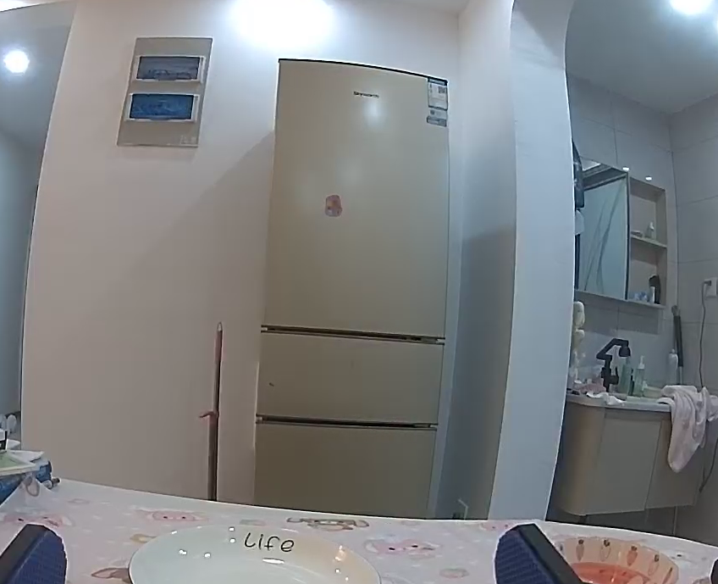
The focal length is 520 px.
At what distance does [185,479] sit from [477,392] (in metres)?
1.115

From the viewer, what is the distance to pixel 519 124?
1.699 metres

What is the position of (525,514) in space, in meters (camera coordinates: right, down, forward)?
(0.592, 0.727, 1.602)

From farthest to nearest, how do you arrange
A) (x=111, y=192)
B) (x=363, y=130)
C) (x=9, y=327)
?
(x=9, y=327)
(x=111, y=192)
(x=363, y=130)

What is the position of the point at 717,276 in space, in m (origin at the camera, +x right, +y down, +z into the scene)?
(1.704, -0.149, 2.039)

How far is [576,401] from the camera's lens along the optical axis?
67.85 inches

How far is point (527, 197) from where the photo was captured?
5.511 ft

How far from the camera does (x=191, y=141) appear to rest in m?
1.906

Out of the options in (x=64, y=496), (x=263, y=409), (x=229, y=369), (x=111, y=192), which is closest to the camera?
(x=64, y=496)

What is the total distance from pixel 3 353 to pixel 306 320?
10.650 feet

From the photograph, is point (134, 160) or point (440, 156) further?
point (134, 160)

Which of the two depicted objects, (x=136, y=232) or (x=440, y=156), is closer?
(x=440, y=156)

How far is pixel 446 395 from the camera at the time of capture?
2043 millimetres

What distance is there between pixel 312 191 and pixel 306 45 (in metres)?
0.969

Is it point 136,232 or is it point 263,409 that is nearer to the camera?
point 263,409

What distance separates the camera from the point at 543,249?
167.5 centimetres

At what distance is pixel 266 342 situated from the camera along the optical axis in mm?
1403

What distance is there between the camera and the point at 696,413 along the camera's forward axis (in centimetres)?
167.8

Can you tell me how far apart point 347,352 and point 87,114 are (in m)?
1.445

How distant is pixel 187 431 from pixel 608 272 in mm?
1966

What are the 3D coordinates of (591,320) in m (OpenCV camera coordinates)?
(1.040, 0.093, 2.160)

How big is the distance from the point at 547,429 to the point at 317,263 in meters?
0.936

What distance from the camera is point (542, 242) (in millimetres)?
1676
